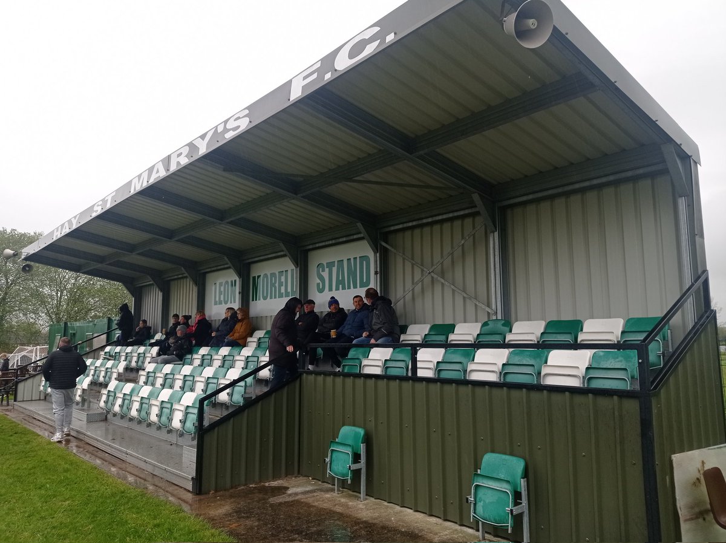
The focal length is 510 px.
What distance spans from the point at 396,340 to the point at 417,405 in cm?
278

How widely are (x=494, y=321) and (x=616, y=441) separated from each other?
367cm

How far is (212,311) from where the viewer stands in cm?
1537

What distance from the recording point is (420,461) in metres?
5.54

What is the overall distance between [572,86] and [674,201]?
2305mm

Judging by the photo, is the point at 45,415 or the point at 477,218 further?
the point at 45,415

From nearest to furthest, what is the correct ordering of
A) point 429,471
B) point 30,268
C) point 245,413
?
point 429,471 → point 245,413 → point 30,268

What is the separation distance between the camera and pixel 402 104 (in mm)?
6203

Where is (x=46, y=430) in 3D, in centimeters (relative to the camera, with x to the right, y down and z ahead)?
(-630, 317, 1022)

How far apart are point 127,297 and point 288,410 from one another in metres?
34.3

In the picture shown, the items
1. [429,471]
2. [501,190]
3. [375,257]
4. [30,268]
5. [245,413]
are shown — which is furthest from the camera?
[30,268]

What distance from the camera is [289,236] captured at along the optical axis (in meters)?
12.2

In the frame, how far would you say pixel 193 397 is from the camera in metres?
7.73

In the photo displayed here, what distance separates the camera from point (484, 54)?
17.1 ft

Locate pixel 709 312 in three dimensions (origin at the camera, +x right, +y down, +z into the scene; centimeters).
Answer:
(357, 43, 529)

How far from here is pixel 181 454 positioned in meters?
7.24

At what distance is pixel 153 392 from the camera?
885cm

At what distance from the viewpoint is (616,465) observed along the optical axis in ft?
13.1

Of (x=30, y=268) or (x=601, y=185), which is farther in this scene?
(x=30, y=268)

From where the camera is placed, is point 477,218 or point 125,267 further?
point 125,267

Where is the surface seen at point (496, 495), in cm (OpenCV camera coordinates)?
(114, 192, 439)

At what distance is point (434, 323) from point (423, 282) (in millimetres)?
875

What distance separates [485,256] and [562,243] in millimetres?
1295
